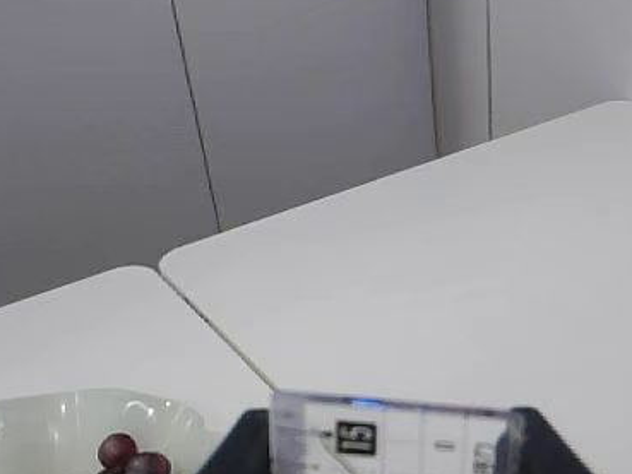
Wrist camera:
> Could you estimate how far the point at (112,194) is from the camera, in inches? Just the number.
44
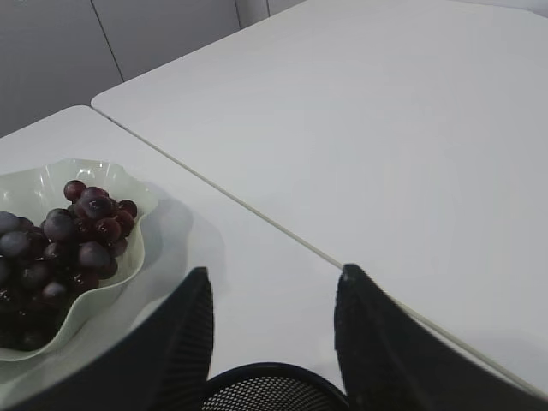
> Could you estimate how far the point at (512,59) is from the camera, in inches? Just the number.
22
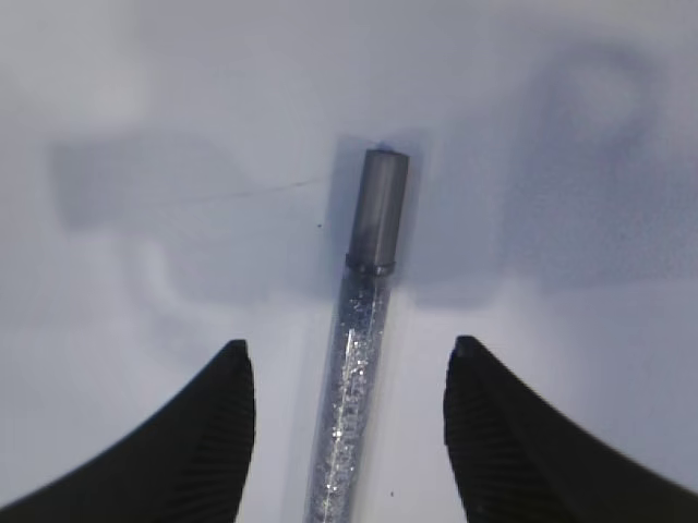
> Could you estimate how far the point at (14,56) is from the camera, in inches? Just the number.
6
